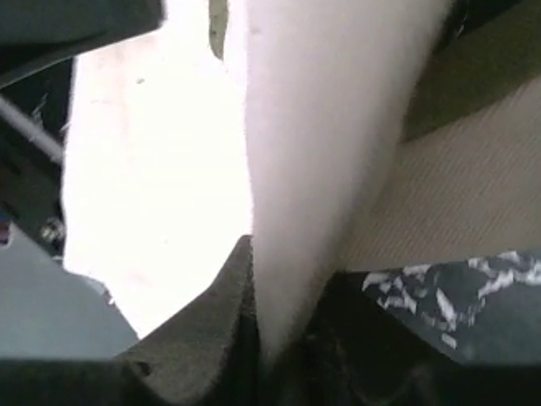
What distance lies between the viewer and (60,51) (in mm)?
167

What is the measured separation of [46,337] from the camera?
0.488 meters

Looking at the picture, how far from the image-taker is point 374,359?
3.07 inches

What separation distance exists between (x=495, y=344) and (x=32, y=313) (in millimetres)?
356

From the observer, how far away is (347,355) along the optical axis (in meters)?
0.079

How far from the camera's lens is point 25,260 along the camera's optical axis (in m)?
0.430

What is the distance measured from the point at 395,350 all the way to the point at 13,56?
12.8 cm

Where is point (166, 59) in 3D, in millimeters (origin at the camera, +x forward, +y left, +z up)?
(182, 29, 41)

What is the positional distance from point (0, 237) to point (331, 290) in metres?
0.375

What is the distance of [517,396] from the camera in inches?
1.28

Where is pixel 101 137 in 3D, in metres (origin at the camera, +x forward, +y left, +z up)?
(0.208, 0.054, 0.021)

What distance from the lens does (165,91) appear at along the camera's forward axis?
186 mm

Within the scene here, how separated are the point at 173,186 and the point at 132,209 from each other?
26mm

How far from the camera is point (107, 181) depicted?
218 mm

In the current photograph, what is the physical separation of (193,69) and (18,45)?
0.045 m

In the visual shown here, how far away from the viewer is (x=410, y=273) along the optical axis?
0.759 feet

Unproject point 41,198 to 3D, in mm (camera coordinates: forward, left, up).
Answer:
(348, 121, 3)
